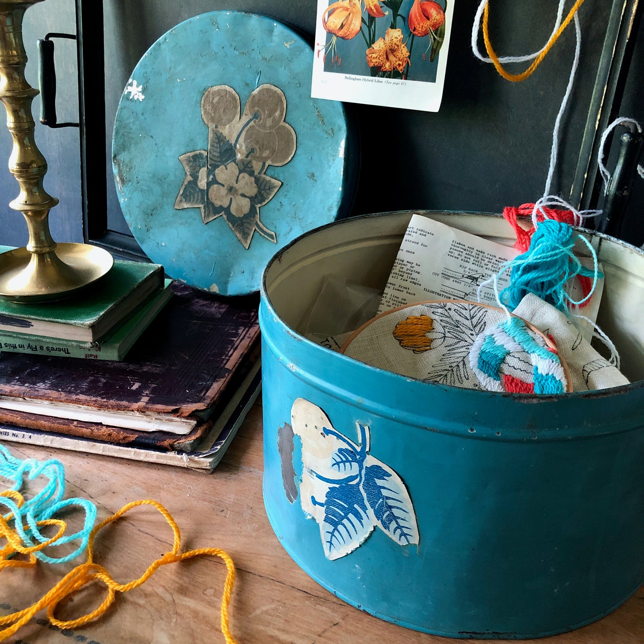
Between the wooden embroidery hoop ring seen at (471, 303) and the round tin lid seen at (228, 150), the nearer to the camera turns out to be the wooden embroidery hoop ring.
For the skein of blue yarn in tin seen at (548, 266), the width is 0.058 meters.
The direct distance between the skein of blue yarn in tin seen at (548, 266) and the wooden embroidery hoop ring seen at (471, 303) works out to 0.070 meters.
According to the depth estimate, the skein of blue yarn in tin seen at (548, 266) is 0.702 meters from the camera.
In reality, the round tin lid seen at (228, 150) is 0.259 meters wide.
